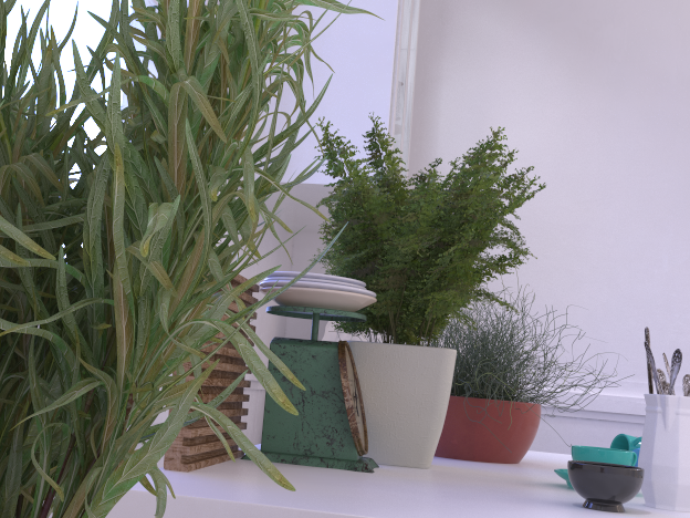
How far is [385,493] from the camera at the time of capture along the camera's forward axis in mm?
1034

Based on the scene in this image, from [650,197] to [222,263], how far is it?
10.7 ft

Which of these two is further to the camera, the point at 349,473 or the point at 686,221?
the point at 686,221

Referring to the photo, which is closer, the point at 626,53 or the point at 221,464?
the point at 221,464

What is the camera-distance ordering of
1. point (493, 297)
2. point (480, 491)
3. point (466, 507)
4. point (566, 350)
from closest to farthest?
1. point (466, 507)
2. point (480, 491)
3. point (493, 297)
4. point (566, 350)

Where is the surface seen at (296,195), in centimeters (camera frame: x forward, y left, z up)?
(270, 13, 18)

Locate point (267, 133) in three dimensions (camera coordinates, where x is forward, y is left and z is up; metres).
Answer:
(2.56, 0.20, 0.33)

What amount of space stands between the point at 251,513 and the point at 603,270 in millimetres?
2687

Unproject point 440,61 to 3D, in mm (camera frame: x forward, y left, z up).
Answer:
(3509, -337, 699)

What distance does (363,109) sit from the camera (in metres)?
2.54

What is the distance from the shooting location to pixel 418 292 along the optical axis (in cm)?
142

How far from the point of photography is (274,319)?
3224mm

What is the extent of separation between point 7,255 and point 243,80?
82 millimetres

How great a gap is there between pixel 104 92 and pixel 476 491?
3.25 feet

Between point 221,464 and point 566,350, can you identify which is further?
point 566,350

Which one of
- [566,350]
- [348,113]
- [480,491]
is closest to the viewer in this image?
[480,491]

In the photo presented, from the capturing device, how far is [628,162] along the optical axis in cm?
339

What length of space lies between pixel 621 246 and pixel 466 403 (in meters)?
1.84

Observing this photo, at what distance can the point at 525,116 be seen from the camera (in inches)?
136

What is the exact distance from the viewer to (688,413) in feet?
3.79

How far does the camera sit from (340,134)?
2.53 metres

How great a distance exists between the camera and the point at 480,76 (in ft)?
11.4

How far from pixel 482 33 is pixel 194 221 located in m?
3.38
